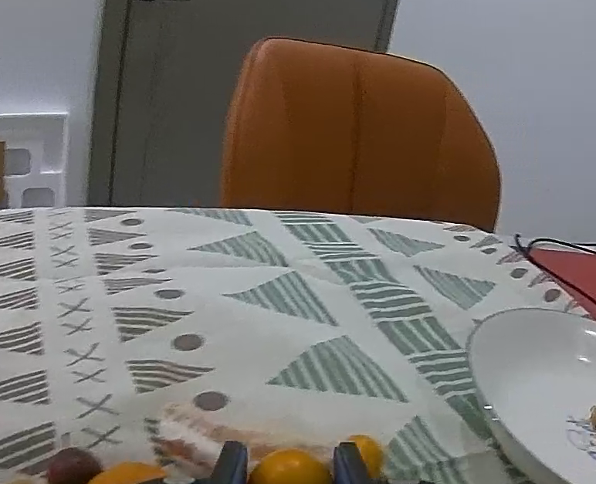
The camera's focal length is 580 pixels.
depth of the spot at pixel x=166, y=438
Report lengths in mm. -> about 242 millimetres
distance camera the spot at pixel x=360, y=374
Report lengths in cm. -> about 31.7 centimetres
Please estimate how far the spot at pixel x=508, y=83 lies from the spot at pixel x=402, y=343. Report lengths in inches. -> about 41.5 inches
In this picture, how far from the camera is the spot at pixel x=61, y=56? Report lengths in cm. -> about 141.7 centimetres
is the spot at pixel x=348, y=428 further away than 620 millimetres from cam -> no
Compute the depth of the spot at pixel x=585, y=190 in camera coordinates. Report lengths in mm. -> about 1026 millimetres
